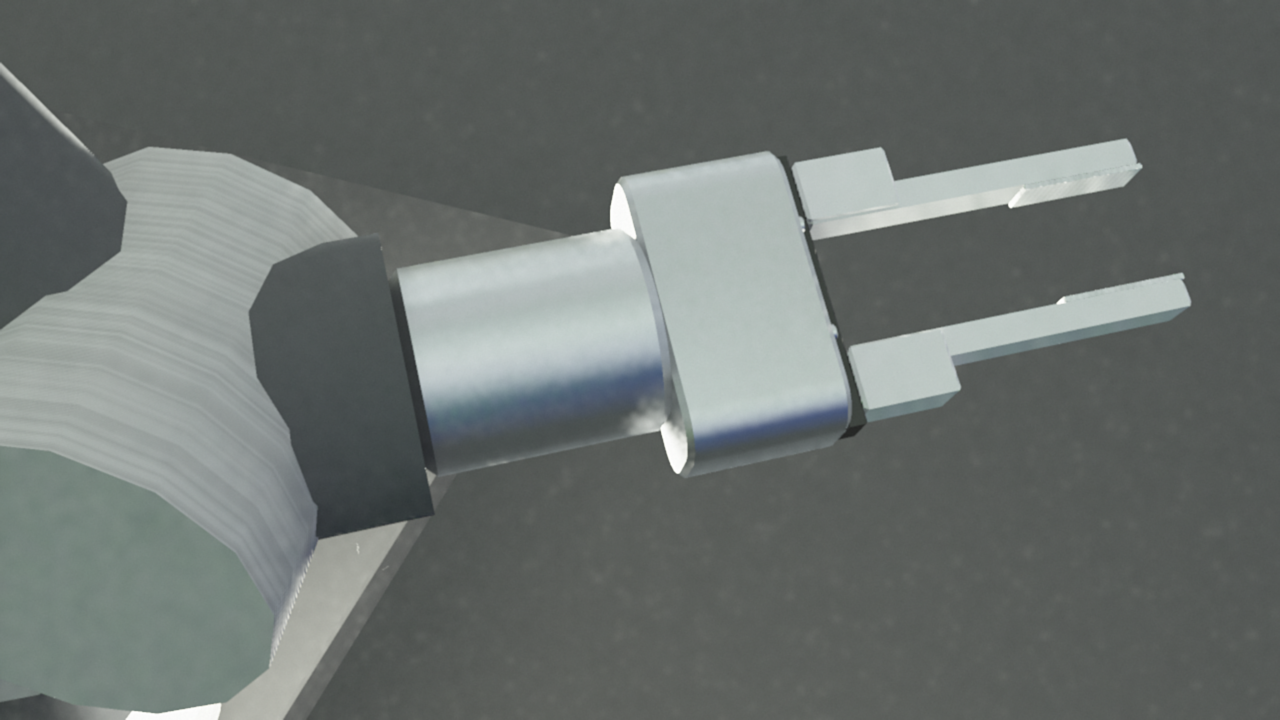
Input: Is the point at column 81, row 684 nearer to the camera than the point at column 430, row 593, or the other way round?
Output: point at column 81, row 684
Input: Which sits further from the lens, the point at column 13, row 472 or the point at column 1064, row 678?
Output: point at column 1064, row 678
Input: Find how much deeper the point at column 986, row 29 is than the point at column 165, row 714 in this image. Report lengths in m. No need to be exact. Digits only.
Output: 2.44
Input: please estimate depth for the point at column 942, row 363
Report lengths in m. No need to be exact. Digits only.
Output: 0.39
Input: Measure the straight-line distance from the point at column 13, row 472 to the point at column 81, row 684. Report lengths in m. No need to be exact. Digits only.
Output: 0.08
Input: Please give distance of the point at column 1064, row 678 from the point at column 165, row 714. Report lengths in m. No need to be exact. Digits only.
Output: 1.43
